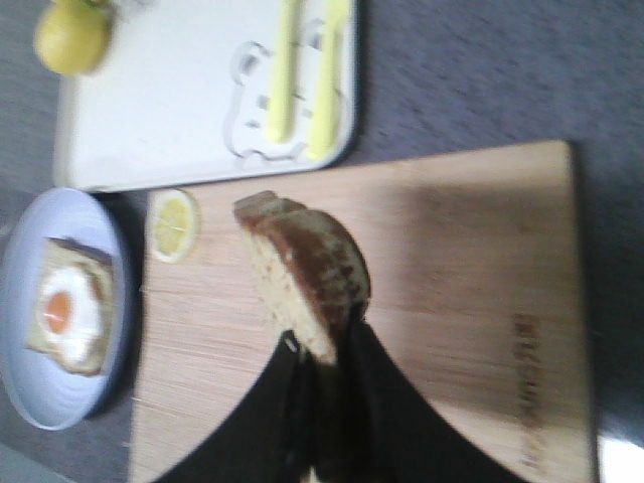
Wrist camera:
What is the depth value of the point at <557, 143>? 0.239 meters
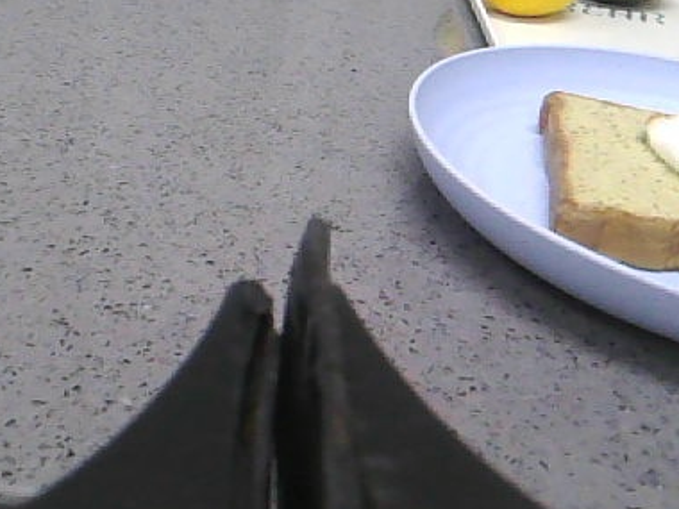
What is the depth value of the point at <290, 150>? 0.351 meters
